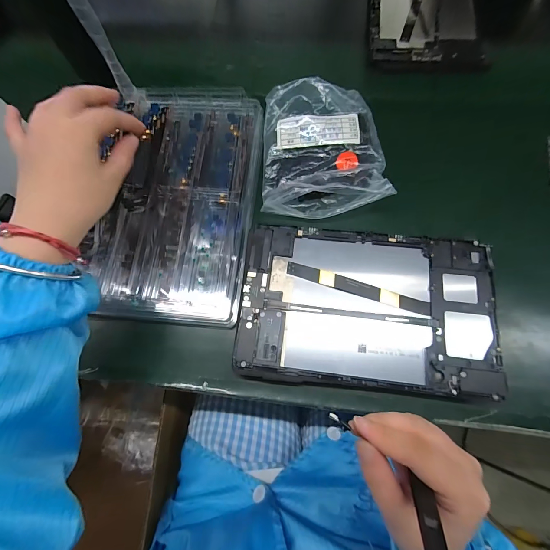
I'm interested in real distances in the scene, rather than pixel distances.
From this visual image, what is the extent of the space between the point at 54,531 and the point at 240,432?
25.8cm

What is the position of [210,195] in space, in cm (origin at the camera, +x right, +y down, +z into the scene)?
(-7.2, -8.8, 32.0)

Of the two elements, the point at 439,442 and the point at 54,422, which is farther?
the point at 54,422

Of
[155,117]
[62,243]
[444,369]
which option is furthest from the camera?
[155,117]

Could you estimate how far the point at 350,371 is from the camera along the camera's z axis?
0.264 m

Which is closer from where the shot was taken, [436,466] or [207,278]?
[436,466]

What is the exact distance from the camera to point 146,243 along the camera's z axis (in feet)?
0.988

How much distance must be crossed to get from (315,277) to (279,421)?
0.902ft

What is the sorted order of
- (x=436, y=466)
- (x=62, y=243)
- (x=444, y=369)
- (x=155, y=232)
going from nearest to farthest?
(x=436, y=466) → (x=62, y=243) → (x=444, y=369) → (x=155, y=232)

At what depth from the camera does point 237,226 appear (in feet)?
1.020

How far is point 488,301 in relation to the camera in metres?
0.274

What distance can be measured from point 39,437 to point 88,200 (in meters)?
0.171

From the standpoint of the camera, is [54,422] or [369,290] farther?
[369,290]

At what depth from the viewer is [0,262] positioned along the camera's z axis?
190mm

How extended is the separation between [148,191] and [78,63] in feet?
0.620

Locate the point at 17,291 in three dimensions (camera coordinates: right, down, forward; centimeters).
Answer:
(-16.8, 1.1, 19.0)

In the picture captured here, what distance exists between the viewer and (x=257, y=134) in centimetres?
34.3

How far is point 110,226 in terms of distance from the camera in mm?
310

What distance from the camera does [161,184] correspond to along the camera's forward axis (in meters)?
0.322

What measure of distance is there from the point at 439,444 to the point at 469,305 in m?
0.148

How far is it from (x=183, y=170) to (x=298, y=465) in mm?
400

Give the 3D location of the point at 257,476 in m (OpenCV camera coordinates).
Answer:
(-0.023, 0.264, 0.380)

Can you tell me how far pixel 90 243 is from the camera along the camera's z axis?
0.296 m
